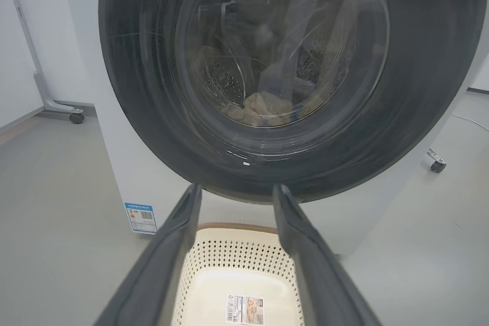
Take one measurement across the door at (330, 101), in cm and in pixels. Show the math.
Actual size ≈ 46.5 cm
Opposite edges: (118, 101), (451, 101)
Size in pixels = 451 − 118 = 333 px
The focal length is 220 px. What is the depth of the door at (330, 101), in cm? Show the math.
Distance = focal length × actual size ÷ size in pixels = 220 × 46.5 ÷ 333 = 30.7 cm
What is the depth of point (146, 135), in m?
0.37
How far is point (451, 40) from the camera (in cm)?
24.8
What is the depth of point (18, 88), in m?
0.94
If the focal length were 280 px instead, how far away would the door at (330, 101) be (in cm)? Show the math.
Distance = focal length × actual size ÷ size in pixels = 280 × 46.5 ÷ 333 = 39.1 cm
